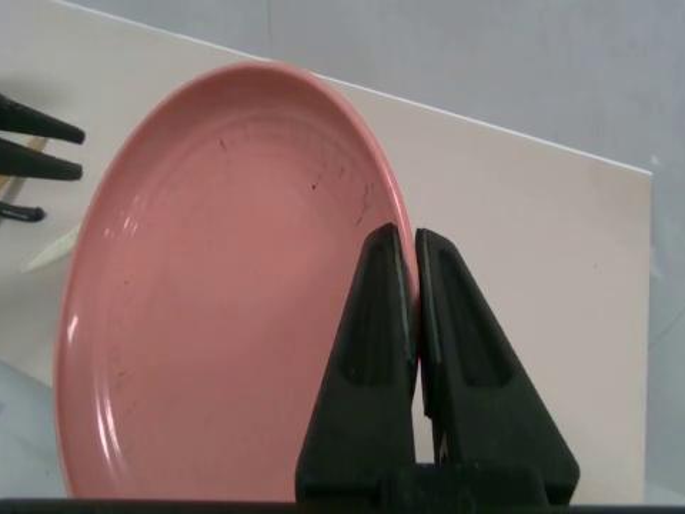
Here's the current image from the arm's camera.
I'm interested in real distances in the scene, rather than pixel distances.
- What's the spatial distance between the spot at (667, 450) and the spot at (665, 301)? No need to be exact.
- 47 cm
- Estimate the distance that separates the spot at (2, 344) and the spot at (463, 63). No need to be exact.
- 63 cm
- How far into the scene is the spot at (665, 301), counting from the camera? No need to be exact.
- 76 cm
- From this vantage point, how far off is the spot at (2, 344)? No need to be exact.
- 43 cm
